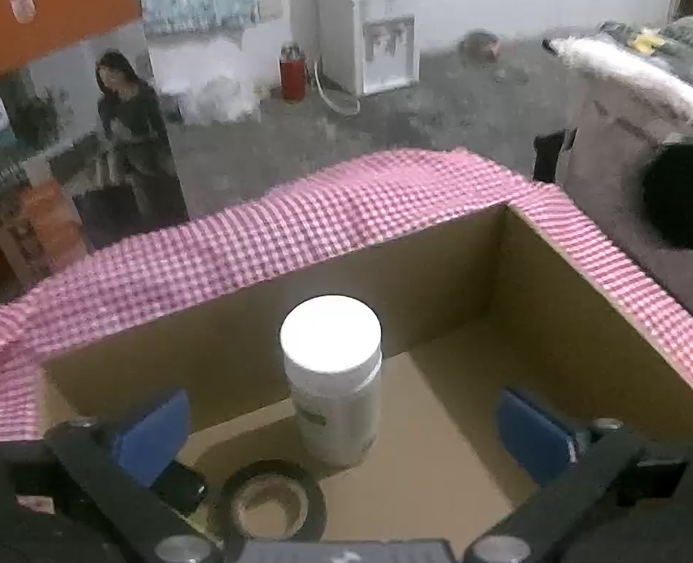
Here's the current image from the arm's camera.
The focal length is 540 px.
So which is further, pixel <249, 16> or pixel <194, 323>?

pixel <249, 16>

Estimate the distance that separates pixel <194, 323> and pixel <346, 218>. Give it in inches. A rough figure will do. Leave out the unit.

9

how far between pixel <262, 527> and pixel <298, 455>
Give it in inches. A rough figure will do. Leave out the unit.

2

What's the extra depth of pixel <347, 63> beyond pixel <613, 129>? Give it in inches. A rough figure will do. Leave out the unit.

40

Calculate the distance from pixel <347, 63> to pixel <249, 16>. Give it in inches. A rough figure will do. Leave out the unit.

15

Which one is closer to the lens, pixel <346, 218> or pixel <298, 455>, in this image?

pixel <298, 455>

Tell me the distance between the camera and pixel <262, 527>. Give it in inches. A rough figure will do. Leave out the unit.

12

